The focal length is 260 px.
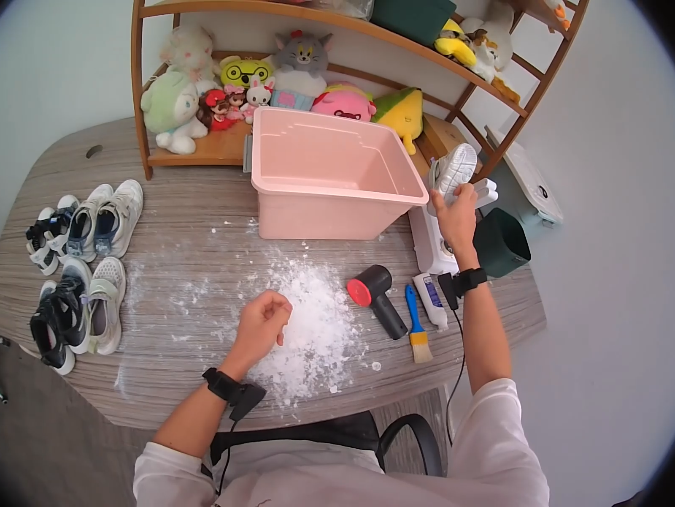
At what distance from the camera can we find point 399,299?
1.809 feet

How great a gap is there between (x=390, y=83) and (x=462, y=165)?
453 millimetres

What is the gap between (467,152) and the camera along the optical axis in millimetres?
440

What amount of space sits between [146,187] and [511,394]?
0.810 m

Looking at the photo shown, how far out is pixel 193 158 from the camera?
487 millimetres

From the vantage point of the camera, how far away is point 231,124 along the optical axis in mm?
576

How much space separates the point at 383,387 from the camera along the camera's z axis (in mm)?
443

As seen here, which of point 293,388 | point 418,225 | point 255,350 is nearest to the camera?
point 255,350

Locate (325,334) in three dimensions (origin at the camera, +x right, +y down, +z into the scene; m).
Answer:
(-0.021, 0.149, 0.460)

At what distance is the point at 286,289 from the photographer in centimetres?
47.8

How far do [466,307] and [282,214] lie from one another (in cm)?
36.4

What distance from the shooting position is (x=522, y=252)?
25.27 inches

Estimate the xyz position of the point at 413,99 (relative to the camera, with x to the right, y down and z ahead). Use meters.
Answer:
(0.242, -0.475, 0.678)

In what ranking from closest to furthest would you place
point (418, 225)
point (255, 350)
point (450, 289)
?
1. point (255, 350)
2. point (450, 289)
3. point (418, 225)

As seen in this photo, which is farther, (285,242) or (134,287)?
(285,242)

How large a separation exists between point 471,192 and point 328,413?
1.604 feet

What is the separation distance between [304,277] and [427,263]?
0.968 feet

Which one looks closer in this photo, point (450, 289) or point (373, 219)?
point (450, 289)

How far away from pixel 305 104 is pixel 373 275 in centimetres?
48.9

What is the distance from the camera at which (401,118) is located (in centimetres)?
71.4

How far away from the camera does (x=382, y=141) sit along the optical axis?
55.6cm

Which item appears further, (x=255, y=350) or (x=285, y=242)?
(x=285, y=242)

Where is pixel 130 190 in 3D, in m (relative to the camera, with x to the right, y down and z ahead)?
(-0.428, -0.132, 0.401)
